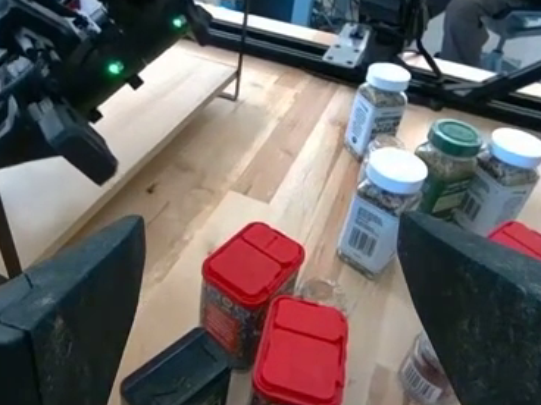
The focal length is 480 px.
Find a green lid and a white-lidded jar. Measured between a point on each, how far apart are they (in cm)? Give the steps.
Green lid: at (456, 138), depth ≈ 42.0 cm
White-lidded jar: at (504, 179), depth ≈ 42.3 cm
Difference across the image ≈ 5.8 cm
Depth difference = 42.3 − 42.0 = 0.3 cm
Distance = √(difference across the image² + depth difference²) = √(5.8² + 0.3²) = 5.8 cm
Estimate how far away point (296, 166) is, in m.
0.54
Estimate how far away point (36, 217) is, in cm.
38.2
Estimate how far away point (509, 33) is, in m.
2.23
